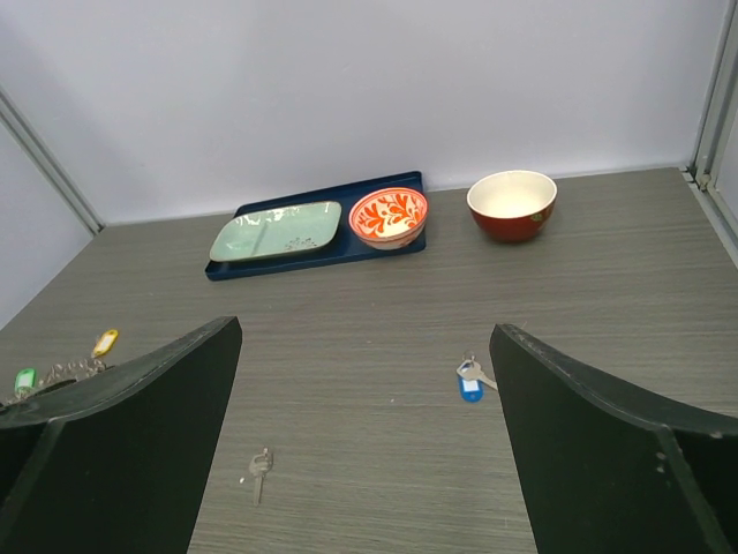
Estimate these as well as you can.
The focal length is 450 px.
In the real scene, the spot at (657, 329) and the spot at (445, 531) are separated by 29.8 centimeters, point to point.
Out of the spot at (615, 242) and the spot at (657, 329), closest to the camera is the spot at (657, 329).
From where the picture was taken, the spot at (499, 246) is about 62.1 centimeters away.
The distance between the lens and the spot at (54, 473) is 6.4 centimeters.
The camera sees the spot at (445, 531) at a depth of 37.3 centimeters.
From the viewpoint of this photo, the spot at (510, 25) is 61.4 centimeters away.
